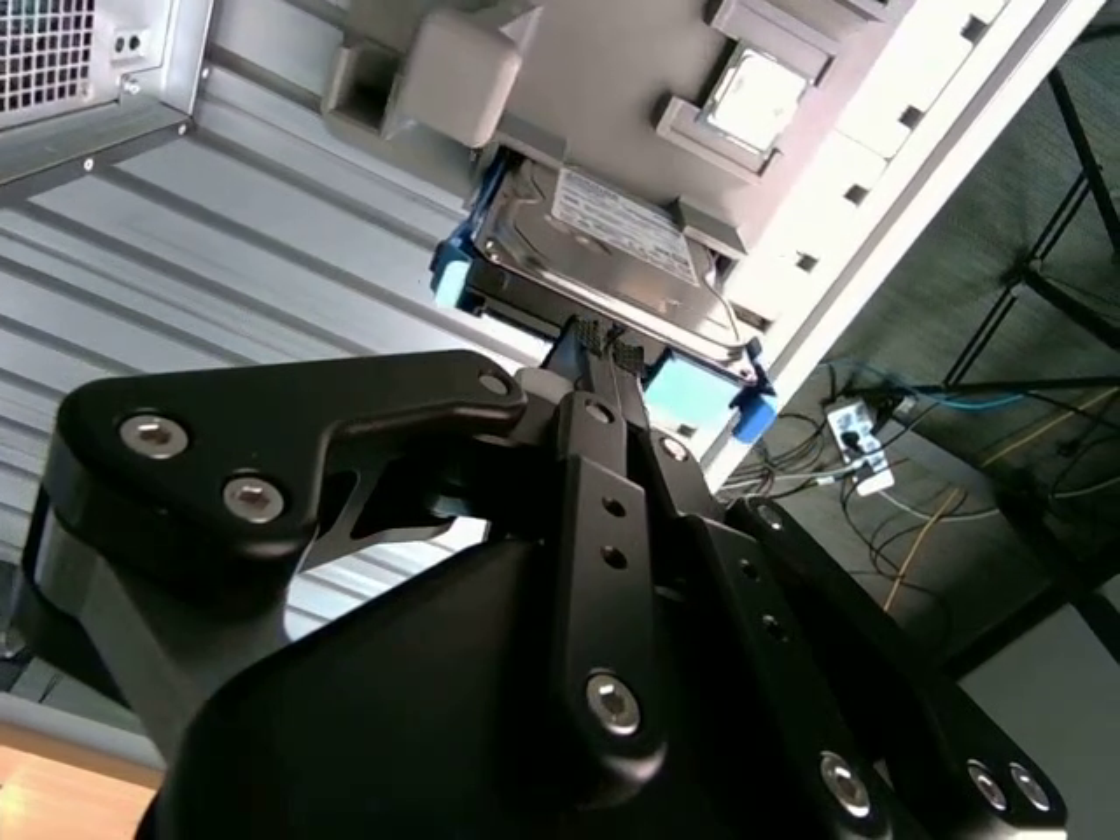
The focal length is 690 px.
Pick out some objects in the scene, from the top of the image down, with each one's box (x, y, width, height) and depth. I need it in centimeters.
black metal stand: [852, 68, 268, 331], 115.0 cm
white power strip: [826, 399, 68, 98], 132.8 cm

